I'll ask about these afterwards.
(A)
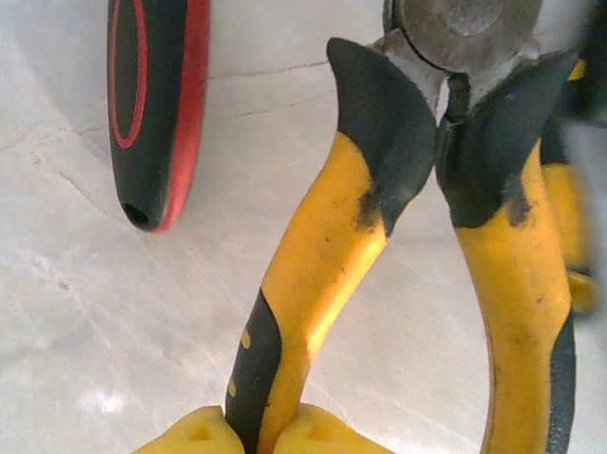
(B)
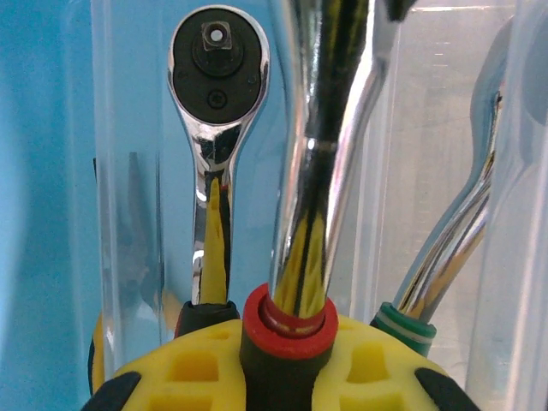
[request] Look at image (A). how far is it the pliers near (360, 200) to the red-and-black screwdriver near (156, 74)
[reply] 4.9 centimetres.
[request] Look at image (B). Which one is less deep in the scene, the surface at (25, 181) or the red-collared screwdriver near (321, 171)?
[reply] The red-collared screwdriver near (321, 171).
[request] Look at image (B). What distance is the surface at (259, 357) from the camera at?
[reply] 6.3 centimetres.
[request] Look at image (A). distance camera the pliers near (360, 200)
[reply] 6.8 centimetres.
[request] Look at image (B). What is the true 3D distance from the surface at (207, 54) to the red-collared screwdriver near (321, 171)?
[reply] 5.2 centimetres.
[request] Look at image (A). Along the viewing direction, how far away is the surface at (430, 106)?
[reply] 6.8 centimetres.
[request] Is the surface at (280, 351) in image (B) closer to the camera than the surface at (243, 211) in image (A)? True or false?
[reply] True.
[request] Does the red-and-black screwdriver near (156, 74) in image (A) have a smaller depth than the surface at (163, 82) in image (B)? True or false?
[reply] True.
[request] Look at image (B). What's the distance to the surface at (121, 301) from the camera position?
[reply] 19.8 centimetres.
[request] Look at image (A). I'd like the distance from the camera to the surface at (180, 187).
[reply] 10.2 centimetres.
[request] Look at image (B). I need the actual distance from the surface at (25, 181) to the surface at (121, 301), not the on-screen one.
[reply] 8.3 centimetres.
